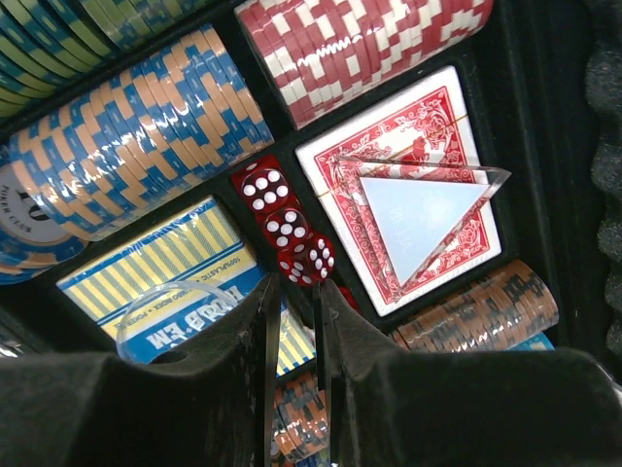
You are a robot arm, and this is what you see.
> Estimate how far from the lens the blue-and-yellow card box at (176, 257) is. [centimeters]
14.1
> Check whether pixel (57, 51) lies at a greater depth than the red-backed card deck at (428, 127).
no
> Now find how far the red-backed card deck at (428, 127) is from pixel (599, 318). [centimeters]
13.7
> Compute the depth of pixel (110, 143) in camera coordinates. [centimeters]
10.2
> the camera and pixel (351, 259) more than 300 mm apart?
no
